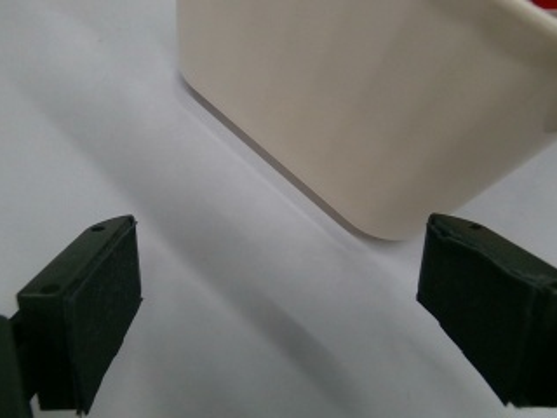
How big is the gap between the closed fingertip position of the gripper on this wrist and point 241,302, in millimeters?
32

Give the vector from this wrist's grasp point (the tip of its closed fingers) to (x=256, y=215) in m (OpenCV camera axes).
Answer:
(-0.008, -0.004, 0.037)

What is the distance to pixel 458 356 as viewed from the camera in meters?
0.146

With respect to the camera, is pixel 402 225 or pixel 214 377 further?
pixel 402 225

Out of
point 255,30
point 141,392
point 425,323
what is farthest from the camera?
point 425,323

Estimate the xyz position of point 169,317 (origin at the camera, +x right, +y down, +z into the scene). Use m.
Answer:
(-0.035, 0.035, 0.118)

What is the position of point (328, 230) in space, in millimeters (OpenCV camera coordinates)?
(20, 9, 157)

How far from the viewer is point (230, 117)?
16.2 cm

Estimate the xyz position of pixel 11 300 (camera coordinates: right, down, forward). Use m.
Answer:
(-0.079, 0.027, 0.105)

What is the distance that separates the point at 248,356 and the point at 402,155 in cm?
7.9

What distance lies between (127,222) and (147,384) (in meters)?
0.051

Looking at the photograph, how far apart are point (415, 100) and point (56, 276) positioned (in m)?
0.096

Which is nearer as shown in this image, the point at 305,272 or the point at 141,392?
the point at 141,392

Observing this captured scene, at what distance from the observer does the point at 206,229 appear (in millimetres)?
139

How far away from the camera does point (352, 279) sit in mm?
149

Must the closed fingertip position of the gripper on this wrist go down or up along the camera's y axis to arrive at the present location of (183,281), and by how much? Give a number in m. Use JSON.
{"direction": "down", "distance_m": 0.018}

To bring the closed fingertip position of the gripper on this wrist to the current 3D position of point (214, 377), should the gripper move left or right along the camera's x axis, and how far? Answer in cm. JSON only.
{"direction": "left", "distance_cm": 1.9}

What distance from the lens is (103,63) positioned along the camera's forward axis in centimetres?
16.6

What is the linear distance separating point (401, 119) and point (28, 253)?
121 mm

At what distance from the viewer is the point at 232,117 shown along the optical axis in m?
0.162

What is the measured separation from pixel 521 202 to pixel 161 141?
0.187 m

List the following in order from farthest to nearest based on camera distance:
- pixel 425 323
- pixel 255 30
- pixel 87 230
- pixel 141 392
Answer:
pixel 425 323, pixel 255 30, pixel 141 392, pixel 87 230

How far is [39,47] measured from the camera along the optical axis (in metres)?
0.159

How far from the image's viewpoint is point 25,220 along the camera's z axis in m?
0.119

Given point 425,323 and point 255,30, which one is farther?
point 425,323

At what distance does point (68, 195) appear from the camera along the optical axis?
0.420 feet

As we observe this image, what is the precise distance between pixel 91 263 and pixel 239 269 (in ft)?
0.233
